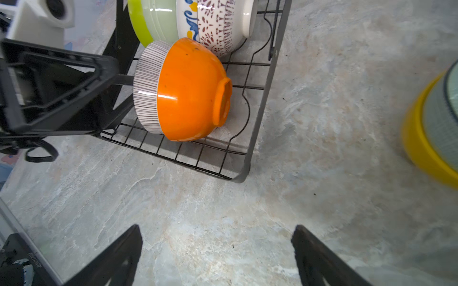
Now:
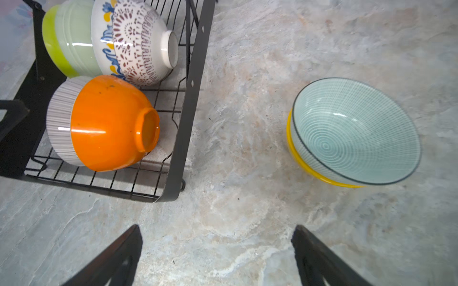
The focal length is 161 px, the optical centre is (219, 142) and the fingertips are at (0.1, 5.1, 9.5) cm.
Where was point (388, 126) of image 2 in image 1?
out of view
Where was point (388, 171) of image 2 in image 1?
out of view
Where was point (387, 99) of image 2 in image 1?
out of view
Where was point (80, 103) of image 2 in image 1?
[168, 63]
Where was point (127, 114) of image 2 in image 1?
[209, 82]
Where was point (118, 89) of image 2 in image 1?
[201, 53]
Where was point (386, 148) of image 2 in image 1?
out of view
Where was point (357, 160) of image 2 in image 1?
out of view
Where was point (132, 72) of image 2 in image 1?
[209, 39]
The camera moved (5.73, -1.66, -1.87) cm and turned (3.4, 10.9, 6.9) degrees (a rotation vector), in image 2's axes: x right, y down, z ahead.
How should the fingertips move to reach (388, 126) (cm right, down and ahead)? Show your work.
Same point in image 1: out of view, so can't triangulate
Depth by eye: about 16.8 cm
Right of the camera: about 17.9 cm
Down from the camera: about -1.6 cm
Offset = (right, down, depth) - fingertips = (17.9, -1.6, 16.8) - (0.1, 5.1, 9.5) = (17.8, -6.7, 7.3) cm
Between the fingers? no
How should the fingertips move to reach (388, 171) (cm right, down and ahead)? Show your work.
Same point in image 1: out of view, so can't triangulate
Depth by eye: about 14.8 cm
Right of the camera: about 15.7 cm
Down from the camera: about 2.4 cm
Offset = (right, down, depth) - fingertips = (15.7, 2.4, 14.8) - (0.1, 5.1, 9.5) = (15.6, -2.7, 5.3) cm
Between the fingers? no
